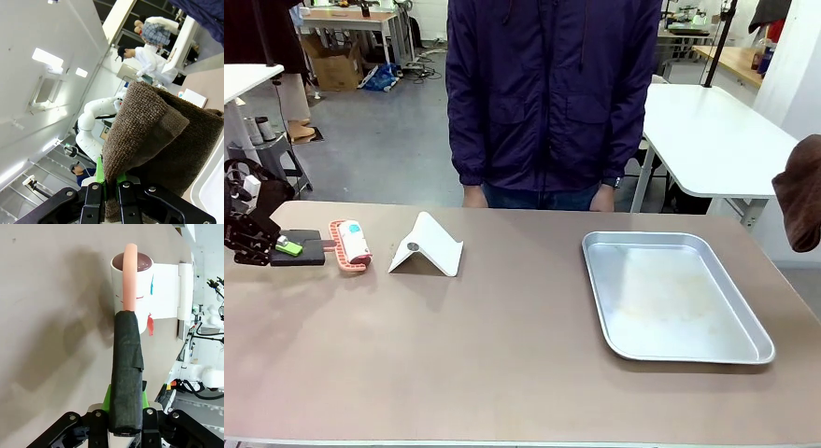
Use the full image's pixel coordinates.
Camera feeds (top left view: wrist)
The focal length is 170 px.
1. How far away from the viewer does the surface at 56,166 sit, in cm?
421.4
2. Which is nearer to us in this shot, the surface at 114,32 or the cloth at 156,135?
cloth at 156,135
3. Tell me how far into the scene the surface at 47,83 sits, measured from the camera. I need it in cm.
301.4
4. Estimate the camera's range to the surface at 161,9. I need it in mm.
5276
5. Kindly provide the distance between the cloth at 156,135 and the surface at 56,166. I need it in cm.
460.7
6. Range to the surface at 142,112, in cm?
9.7
